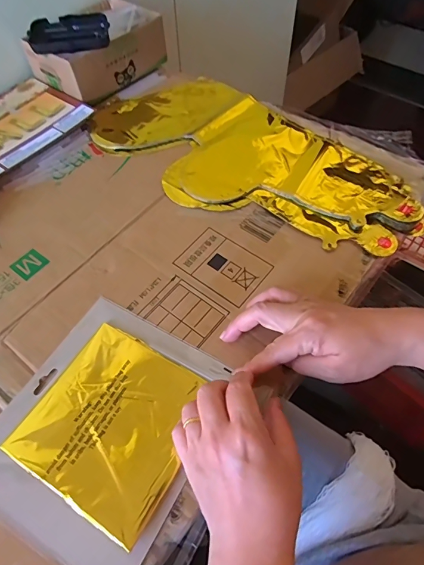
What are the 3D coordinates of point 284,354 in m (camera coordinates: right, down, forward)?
(0.061, 0.061, 0.326)

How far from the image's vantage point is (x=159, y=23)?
24.10 inches

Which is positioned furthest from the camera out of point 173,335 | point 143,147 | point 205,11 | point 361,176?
point 205,11

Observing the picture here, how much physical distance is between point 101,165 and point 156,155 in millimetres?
75

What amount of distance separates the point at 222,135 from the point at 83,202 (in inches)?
8.53

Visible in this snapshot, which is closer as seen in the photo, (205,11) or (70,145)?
(70,145)

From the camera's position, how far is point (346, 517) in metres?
0.372

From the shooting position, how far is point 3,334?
1.236 feet

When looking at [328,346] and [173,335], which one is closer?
[328,346]

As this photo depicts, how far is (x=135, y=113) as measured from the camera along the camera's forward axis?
59.0cm

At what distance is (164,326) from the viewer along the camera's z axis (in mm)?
381

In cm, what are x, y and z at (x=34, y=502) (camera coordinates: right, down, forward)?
(-13.7, 16.9, 28.7)

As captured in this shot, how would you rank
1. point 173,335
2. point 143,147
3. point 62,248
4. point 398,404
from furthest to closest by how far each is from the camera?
point 398,404, point 143,147, point 62,248, point 173,335

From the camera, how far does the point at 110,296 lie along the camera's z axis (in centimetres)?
39.9

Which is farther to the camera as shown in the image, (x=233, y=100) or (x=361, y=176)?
(x=233, y=100)

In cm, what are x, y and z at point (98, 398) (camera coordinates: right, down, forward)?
(-10.0, 10.2, 33.4)

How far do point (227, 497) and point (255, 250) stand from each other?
0.257 m

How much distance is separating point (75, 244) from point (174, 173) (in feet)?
0.516

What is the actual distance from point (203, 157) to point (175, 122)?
3.88 inches

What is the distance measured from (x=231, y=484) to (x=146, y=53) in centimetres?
63.9

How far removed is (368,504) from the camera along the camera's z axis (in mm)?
374

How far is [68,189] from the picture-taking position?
0.490 m

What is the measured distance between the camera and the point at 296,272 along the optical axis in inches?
16.33
